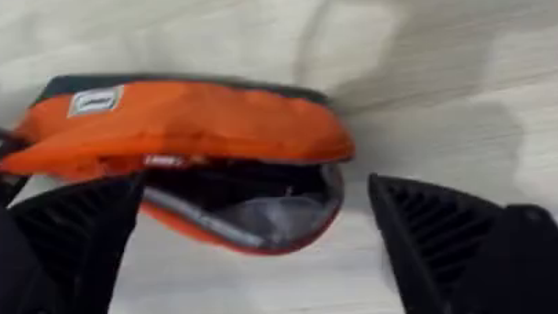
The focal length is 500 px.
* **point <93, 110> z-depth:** 31 cm
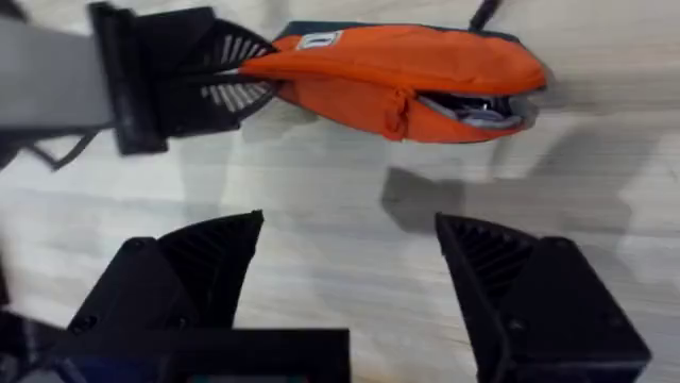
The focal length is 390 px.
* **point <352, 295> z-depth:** 39 cm
